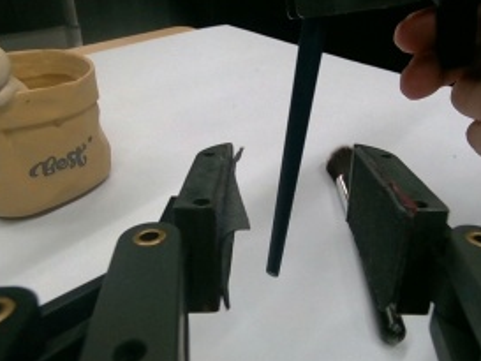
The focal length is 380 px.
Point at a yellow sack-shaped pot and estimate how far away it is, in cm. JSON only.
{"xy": [34, 141], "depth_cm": 20.4}
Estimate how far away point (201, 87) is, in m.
0.409
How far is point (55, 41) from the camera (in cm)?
167.7
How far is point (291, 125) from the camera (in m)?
0.126
